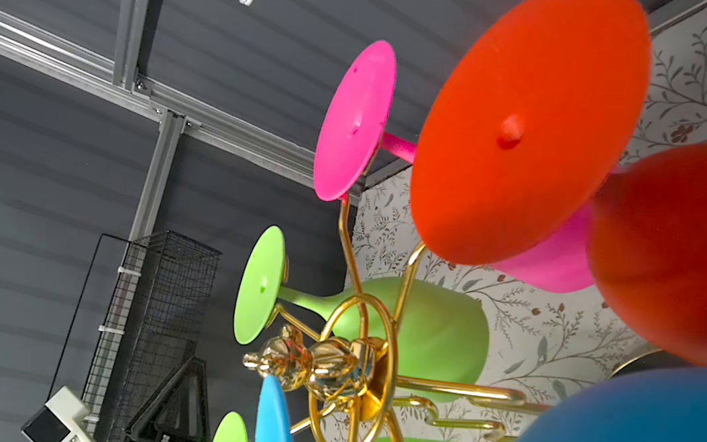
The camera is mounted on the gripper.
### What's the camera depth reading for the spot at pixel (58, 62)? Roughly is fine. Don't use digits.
sixty-nine centimetres

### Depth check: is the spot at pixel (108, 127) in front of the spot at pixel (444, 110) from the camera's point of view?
no

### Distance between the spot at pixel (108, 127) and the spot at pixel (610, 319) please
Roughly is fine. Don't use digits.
seventy-four centimetres

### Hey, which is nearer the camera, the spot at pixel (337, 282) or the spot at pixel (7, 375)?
the spot at pixel (7, 375)

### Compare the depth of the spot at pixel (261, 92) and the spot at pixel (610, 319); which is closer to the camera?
the spot at pixel (610, 319)

